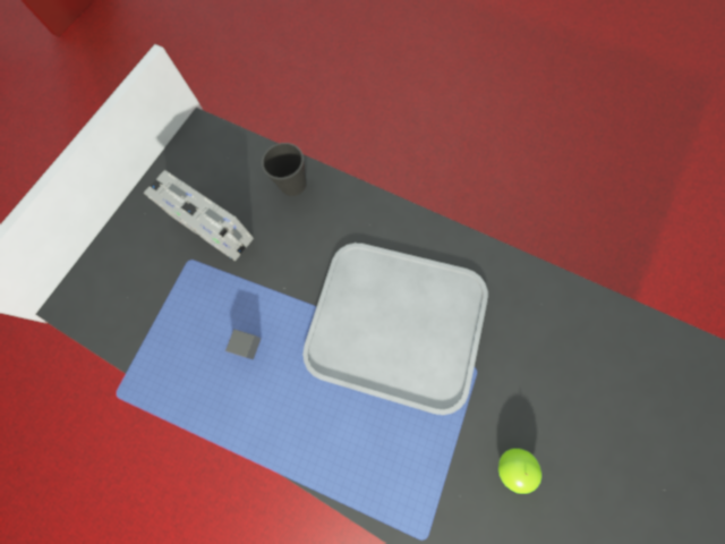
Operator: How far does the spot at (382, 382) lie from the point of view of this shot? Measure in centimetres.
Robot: 69.5
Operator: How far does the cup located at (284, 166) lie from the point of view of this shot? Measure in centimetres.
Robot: 82.0
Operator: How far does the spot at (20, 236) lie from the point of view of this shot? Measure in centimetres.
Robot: 69.6
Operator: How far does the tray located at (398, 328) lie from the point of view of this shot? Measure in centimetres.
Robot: 72.3
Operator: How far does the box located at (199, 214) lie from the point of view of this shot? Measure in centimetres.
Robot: 71.8
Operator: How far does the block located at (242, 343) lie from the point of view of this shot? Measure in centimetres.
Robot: 69.5
